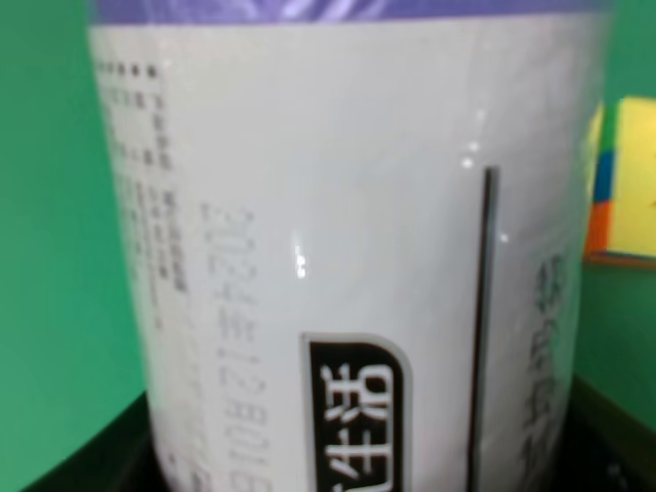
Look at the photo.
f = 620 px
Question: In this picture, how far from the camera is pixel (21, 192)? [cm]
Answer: 25.8 centimetres.

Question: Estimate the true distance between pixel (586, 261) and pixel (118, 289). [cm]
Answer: 19.6 centimetres.

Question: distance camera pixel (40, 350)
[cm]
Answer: 25.7 centimetres.

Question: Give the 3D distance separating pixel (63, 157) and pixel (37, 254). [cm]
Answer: 4.1 centimetres.

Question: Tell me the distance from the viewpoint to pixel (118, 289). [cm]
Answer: 25.9 centimetres.

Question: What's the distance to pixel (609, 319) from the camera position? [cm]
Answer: 27.0 centimetres.

